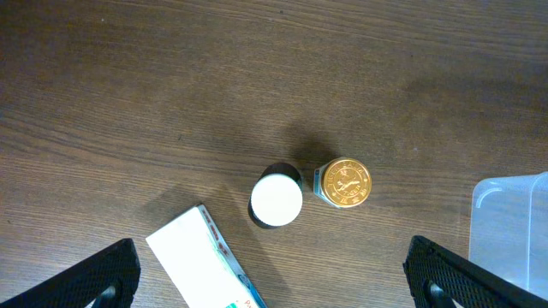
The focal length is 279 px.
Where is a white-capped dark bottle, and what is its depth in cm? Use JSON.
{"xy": [276, 199], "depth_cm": 16.2}
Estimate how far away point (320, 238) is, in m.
0.27
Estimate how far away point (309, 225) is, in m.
0.27
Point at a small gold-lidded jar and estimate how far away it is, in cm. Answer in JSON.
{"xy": [343, 181], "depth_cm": 22.0}
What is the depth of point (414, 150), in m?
0.28
